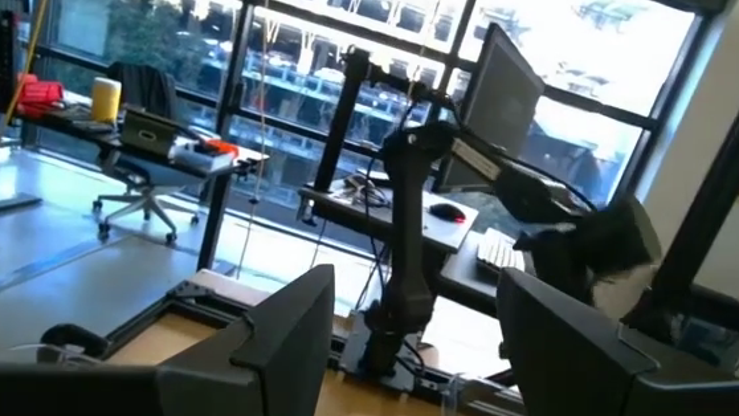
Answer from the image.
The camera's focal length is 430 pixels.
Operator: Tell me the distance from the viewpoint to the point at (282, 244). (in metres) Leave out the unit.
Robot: 3.34
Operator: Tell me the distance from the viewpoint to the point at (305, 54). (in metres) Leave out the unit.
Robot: 3.43
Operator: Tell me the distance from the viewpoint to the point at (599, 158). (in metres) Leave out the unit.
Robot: 3.43
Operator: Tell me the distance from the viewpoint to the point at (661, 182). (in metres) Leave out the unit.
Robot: 3.07
